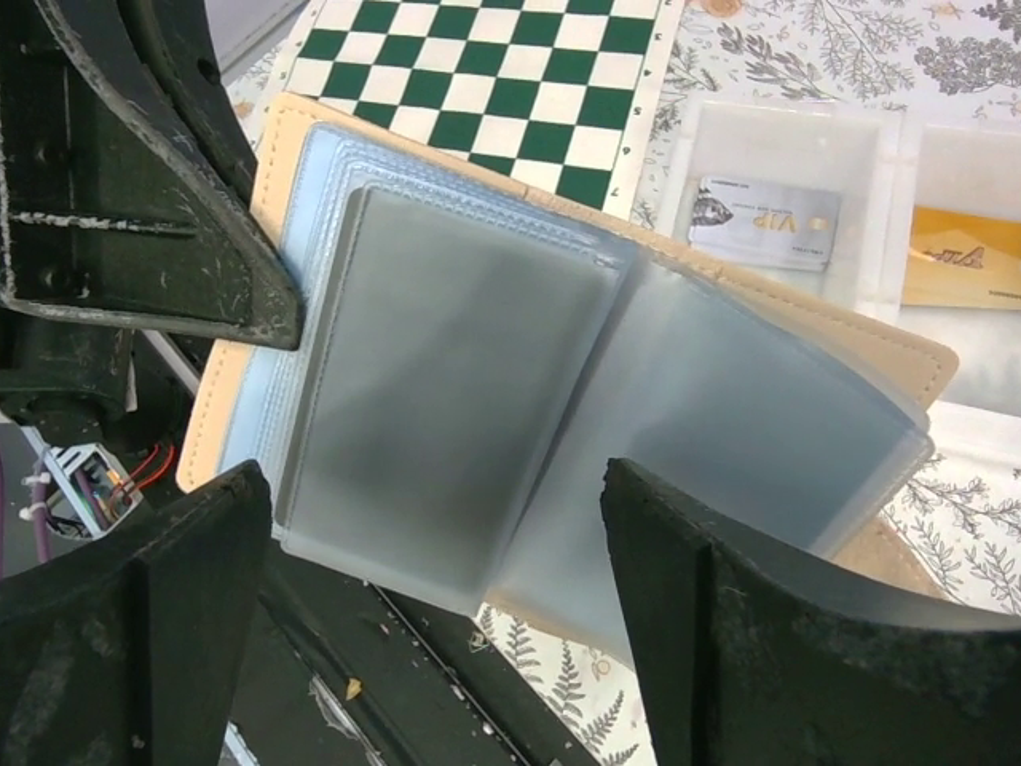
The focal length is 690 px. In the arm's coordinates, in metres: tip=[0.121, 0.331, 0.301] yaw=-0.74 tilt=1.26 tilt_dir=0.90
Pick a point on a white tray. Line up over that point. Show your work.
White tray: pixel (792, 115)
Where the gripper would land: (439, 480)
Offset right in the image ≈ 0.170 m
Offset up in the image ≈ 0.268 m
Image right, in the arm's axes = (cos(yaw), sin(yaw)) = (cos(-0.74), sin(-0.74)) = (0.738, -0.674)
Image up, in the arm's axes = (-sin(yaw), cos(yaw)) = (0.674, 0.738)
Move = offset right · image right + offset up · image up = 0.170 · (0.738, -0.674) + 0.268 · (0.674, 0.738) = (0.306, 0.083) m
Goal = tip + move = (0.121, 0.331) + (0.306, 0.083) = (0.427, 0.414) m
Distance to move = √(0.306² + 0.083²) = 0.317 m
Already lined up (within 0.02 m)? 0.317 ≥ 0.02, so no
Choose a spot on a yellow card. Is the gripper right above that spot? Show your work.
Yellow card: pixel (978, 259)
Where the gripper would land: (439, 480)
Offset right in the image ≈ 0.281 m
Offset up in the image ≈ 0.194 m
Image right, in the arm's axes = (cos(yaw), sin(yaw)) = (cos(-0.74), sin(-0.74)) = (0.738, -0.674)
Image up, in the arm's axes = (-sin(yaw), cos(yaw)) = (0.674, 0.738)
Move = offset right · image right + offset up · image up = 0.281 · (0.738, -0.674) + 0.194 · (0.674, 0.738) = (0.338, -0.046) m
Goal = tip + move = (0.121, 0.331) + (0.338, -0.046) = (0.459, 0.285) m
Distance to move = √(0.338² + (-0.046)²) = 0.341 m
Lined up (within 0.02 m)? 0.341 ≥ 0.02, so no
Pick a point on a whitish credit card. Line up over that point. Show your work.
Whitish credit card: pixel (764, 221)
Where the gripper would land: (439, 480)
Offset right in the image ≈ 0.163 m
Offset up in the image ≈ 0.237 m
Image right, in the arm's axes = (cos(yaw), sin(yaw)) = (cos(-0.74), sin(-0.74)) = (0.738, -0.674)
Image up, in the arm's axes = (-sin(yaw), cos(yaw)) = (0.674, 0.738)
Move = offset right · image right + offset up · image up = 0.163 · (0.738, -0.674) + 0.237 · (0.674, 0.738) = (0.280, 0.065) m
Goal = tip + move = (0.121, 0.331) + (0.280, 0.065) = (0.401, 0.396) m
Distance to move = √(0.280² + 0.065²) = 0.287 m
Already lined up (within 0.02 m)? 0.287 ≥ 0.02, so no
